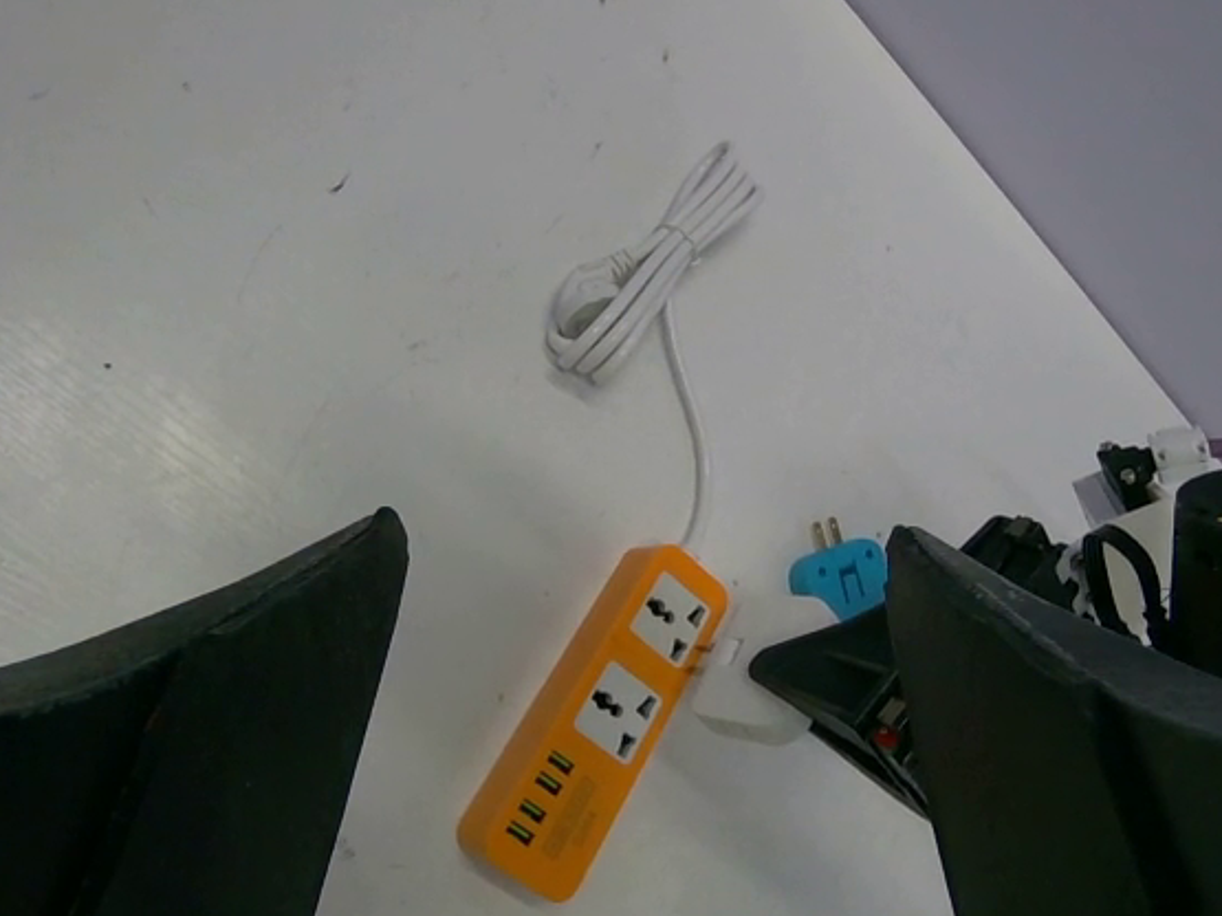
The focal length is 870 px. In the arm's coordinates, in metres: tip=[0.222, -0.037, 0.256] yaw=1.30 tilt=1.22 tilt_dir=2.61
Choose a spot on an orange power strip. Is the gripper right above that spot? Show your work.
Orange power strip: at (551, 798)
Going straight down, the gripper lands at: (308, 608)
Offset right in the image ≈ 0.098 m
Offset up in the image ≈ -0.075 m
Image right, in the arm's axes = (cos(yaw), sin(yaw)) = (cos(1.30), sin(1.30)) = (0.267, 0.964)
Image up, in the arm's axes = (-sin(yaw), cos(yaw)) = (-0.964, 0.267)
Move = offset right × image right + offset up × image up = 0.098 × (0.267, 0.964) + (-0.075) × (-0.964, 0.267) = (0.098, 0.074) m
Goal = tip + move = (0.222, -0.037) + (0.098, 0.074) = (0.320, 0.037) m
Distance to move = √(0.098² + 0.074²) = 0.123 m
Lined up (within 0.02 m)? 0.123 ≥ 0.02, so no
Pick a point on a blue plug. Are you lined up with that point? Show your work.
Blue plug: at (844, 575)
Going straight down, the gripper lands at: (308, 608)
Offset right in the image ≈ 0.281 m
Offset up in the image ≈ 0.031 m
Image right, in the arm's axes = (cos(yaw), sin(yaw)) = (cos(1.30), sin(1.30)) = (0.267, 0.964)
Image up, in the arm's axes = (-sin(yaw), cos(yaw)) = (-0.964, 0.267)
Move = offset right × image right + offset up × image up = 0.281 × (0.267, 0.964) + 0.031 × (-0.964, 0.267) = (0.045, 0.279) m
Goal = tip + move = (0.222, -0.037) + (0.045, 0.279) = (0.267, 0.242) m
Distance to move = √(0.045² + 0.279²) = 0.283 m
Lined up (within 0.02 m)? 0.283 ≥ 0.02, so no
